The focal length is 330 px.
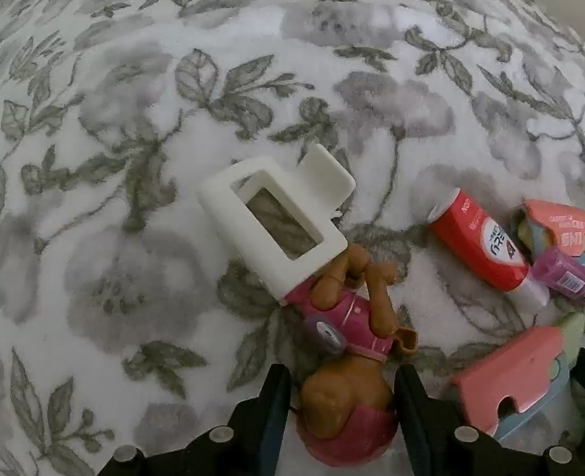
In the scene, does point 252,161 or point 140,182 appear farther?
point 140,182

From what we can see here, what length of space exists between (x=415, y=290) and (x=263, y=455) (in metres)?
0.099

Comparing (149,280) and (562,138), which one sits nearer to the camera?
(149,280)

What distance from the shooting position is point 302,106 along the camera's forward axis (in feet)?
0.528

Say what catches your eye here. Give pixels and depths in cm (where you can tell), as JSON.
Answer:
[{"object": "white plastic clip", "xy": [271, 223]}, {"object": "pink outfit", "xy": [358, 323], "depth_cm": 11.2}]

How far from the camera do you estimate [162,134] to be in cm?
15.3

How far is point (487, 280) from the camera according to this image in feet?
0.439

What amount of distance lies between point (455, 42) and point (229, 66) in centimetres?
15.6

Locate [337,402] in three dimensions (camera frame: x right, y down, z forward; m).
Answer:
(0.014, 0.053, 0.095)

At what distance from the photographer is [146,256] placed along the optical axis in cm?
13.7

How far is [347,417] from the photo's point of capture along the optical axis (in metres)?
0.096

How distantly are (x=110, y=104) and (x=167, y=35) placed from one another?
5.7 cm

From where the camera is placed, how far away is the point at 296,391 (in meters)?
0.125

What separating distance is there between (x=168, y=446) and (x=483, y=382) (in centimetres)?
14.2

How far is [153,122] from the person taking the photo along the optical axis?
15.5 cm

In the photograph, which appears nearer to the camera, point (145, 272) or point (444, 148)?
point (145, 272)

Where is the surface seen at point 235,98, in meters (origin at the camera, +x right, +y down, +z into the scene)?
(-0.032, -0.074, 0.161)

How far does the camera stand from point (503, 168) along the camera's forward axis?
0.160 meters
